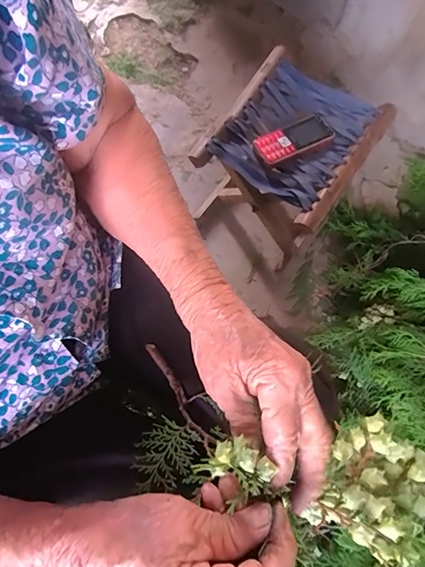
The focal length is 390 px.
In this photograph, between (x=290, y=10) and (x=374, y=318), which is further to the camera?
(x=290, y=10)

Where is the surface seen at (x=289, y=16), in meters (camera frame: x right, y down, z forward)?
(0.190, -0.673, 1.014)

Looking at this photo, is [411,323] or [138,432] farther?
[411,323]

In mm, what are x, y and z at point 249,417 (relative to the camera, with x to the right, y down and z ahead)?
(23, 83, 244)

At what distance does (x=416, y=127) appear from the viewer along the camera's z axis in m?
0.912

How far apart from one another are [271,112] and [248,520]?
2.015ft

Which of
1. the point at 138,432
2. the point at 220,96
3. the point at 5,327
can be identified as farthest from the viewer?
the point at 220,96

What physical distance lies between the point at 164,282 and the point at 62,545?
0.175 m

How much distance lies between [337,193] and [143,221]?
0.406 metres

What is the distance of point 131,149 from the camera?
303mm

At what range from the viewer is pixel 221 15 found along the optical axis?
41.57 inches

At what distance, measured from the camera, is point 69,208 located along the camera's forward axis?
274 mm

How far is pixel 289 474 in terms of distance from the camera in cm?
23.1

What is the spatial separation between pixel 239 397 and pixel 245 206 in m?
0.615

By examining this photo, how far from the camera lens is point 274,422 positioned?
0.229 meters

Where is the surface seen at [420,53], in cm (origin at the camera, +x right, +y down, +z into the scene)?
(41.5, -46.1, 82.3)

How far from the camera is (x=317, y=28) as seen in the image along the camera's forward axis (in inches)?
38.10

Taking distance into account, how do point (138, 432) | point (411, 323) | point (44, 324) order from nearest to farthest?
point (44, 324) → point (138, 432) → point (411, 323)

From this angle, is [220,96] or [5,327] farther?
[220,96]

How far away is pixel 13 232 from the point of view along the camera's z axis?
0.233m

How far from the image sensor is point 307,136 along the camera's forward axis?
0.632 metres

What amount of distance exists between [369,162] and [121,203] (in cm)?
76.9

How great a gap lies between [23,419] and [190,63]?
37.52 inches
